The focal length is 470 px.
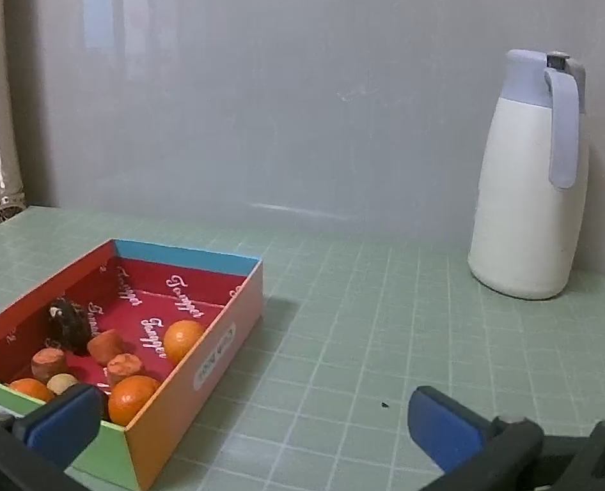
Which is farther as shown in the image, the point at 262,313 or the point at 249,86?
the point at 249,86

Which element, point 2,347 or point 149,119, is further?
point 149,119

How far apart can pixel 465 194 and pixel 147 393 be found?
0.466 metres

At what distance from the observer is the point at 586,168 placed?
0.441 metres

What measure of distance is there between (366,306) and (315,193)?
8.93 inches

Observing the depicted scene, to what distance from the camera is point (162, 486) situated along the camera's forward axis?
251mm

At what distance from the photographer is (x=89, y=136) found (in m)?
0.721

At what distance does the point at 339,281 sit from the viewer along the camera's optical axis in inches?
20.17

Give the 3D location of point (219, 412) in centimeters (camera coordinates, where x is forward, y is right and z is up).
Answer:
(31.8, -5.8, -11.8)

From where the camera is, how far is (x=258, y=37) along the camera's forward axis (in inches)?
23.46

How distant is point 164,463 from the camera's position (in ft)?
0.872

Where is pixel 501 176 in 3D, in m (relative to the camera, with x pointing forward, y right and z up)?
(0.462, 0.207, 0.073)

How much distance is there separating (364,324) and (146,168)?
1.476ft

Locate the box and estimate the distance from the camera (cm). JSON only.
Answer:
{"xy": [197, 373], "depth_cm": 30.2}

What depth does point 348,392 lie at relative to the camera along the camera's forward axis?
0.345 metres

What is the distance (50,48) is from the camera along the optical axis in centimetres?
68.4

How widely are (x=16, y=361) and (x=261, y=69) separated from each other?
469mm

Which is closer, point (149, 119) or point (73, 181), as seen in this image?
point (149, 119)
